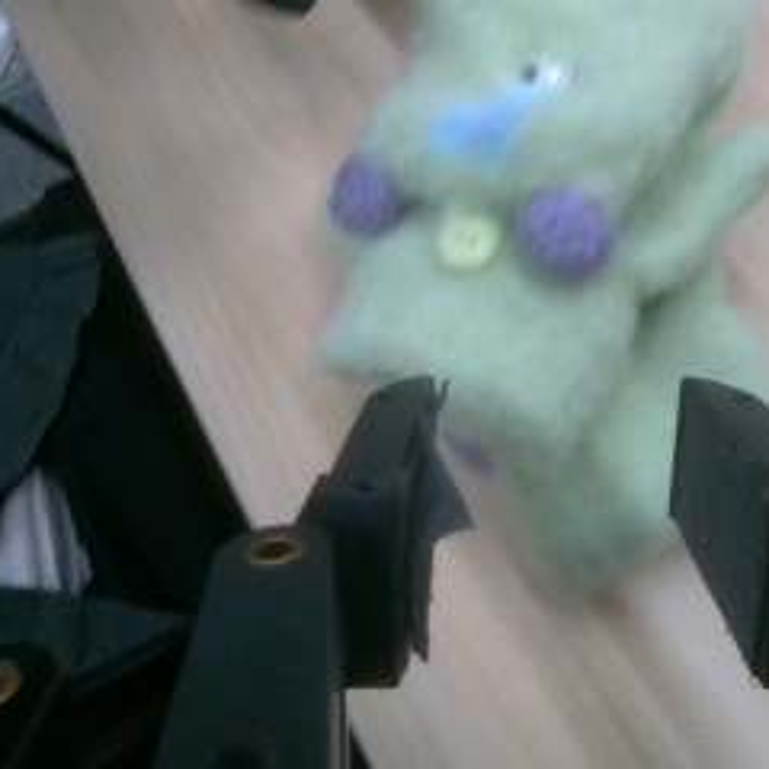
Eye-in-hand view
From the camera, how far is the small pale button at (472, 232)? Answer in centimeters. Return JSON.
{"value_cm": 12.7}
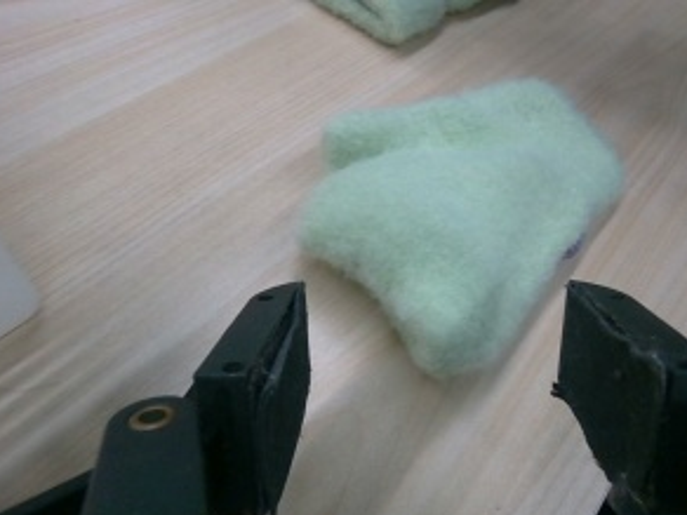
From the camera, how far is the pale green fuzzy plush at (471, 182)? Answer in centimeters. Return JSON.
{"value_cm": 13.3}
